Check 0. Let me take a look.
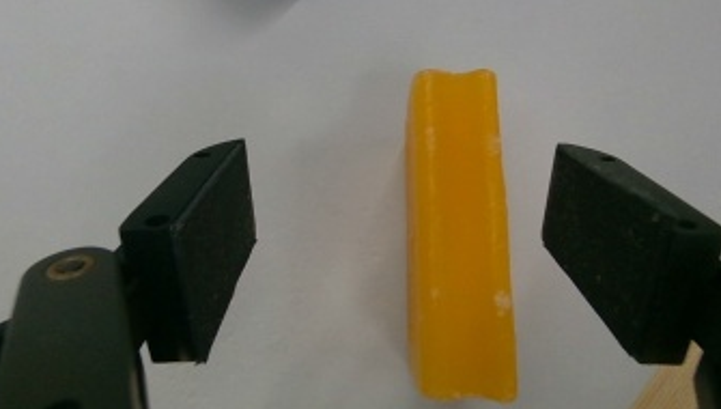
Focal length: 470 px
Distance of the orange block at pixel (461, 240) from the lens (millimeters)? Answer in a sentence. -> The orange block at pixel (461, 240) is at a depth of 149 millimetres.
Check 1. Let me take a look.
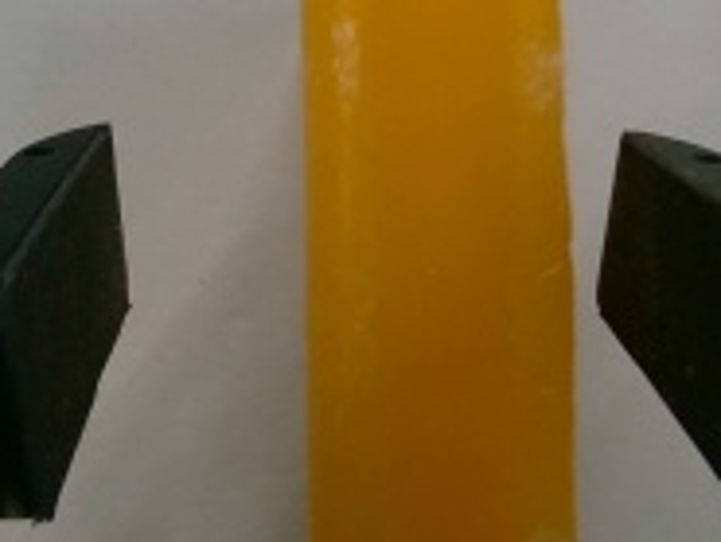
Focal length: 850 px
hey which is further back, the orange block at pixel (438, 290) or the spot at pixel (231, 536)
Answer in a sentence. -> Of the orange block at pixel (438, 290) and the spot at pixel (231, 536), the more distant from the viewpoint is the spot at pixel (231, 536).
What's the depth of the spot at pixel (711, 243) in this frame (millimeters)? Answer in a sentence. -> In camera coordinates, the spot at pixel (711, 243) has a depth of 90 millimetres.
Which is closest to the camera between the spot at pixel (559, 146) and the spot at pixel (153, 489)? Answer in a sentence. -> Between the spot at pixel (559, 146) and the spot at pixel (153, 489), the one more in the foreground is the spot at pixel (559, 146).
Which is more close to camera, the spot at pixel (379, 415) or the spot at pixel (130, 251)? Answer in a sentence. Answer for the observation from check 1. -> Between the spot at pixel (379, 415) and the spot at pixel (130, 251), the one more in the foreground is the spot at pixel (379, 415).
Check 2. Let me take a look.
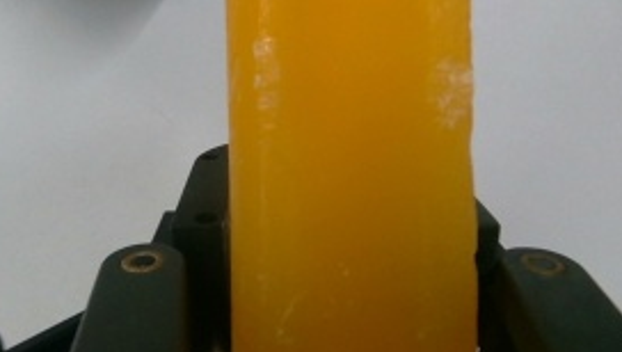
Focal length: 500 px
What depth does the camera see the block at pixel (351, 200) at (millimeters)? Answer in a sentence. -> From the lens, the block at pixel (351, 200) is about 70 millimetres away.
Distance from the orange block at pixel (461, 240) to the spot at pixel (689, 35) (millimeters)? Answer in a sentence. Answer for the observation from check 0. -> The spot at pixel (689, 35) and the orange block at pixel (461, 240) are 191 millimetres apart.
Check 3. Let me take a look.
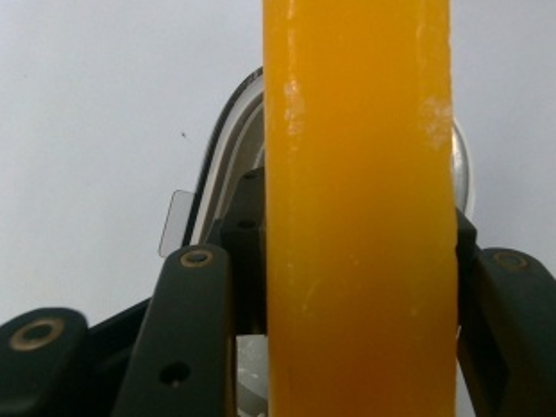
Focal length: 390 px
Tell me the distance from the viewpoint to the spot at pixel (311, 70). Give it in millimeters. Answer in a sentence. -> The spot at pixel (311, 70) appears at a camera distance of 69 millimetres.
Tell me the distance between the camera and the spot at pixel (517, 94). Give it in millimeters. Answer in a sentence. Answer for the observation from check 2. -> The spot at pixel (517, 94) appears at a camera distance of 210 millimetres.
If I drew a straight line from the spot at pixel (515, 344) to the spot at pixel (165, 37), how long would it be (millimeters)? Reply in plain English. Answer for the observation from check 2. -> Straight-line distance, the spot at pixel (515, 344) to the spot at pixel (165, 37): 179 millimetres.
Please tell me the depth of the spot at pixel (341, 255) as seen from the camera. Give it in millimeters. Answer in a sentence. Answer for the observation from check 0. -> The spot at pixel (341, 255) sits 215 millimetres from the camera.
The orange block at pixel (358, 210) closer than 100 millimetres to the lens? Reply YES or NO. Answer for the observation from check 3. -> YES
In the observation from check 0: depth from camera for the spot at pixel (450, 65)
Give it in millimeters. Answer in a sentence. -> From where the picture was taken, the spot at pixel (450, 65) is about 234 millimetres away.
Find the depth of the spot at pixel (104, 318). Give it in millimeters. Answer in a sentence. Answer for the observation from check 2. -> Measured from the camera, the spot at pixel (104, 318) is 63 millimetres away.
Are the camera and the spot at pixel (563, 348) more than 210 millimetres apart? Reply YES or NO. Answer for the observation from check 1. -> NO
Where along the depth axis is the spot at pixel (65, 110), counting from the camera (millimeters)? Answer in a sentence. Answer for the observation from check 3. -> The spot at pixel (65, 110) lies at roughly 196 millimetres from the camera.
